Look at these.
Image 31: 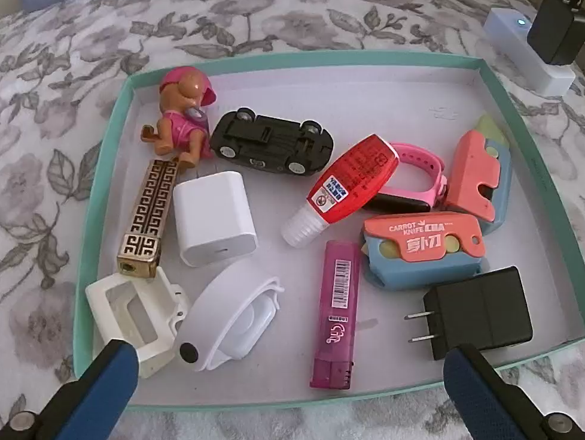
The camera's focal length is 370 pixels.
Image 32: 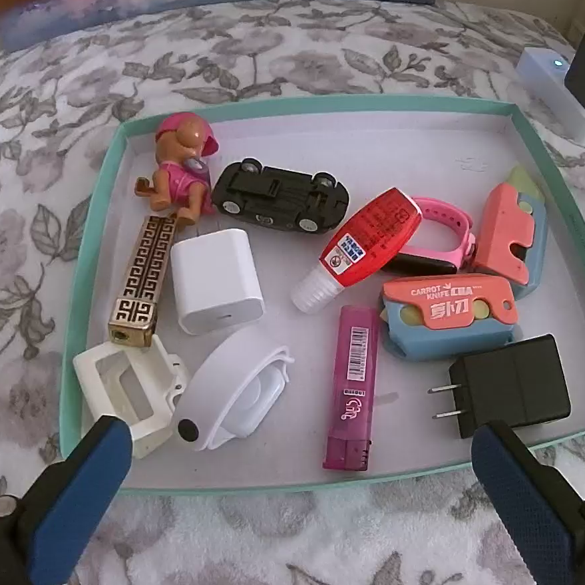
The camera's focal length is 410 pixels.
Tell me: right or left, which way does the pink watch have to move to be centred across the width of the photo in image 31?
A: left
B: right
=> A
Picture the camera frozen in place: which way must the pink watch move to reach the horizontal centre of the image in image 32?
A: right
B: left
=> B
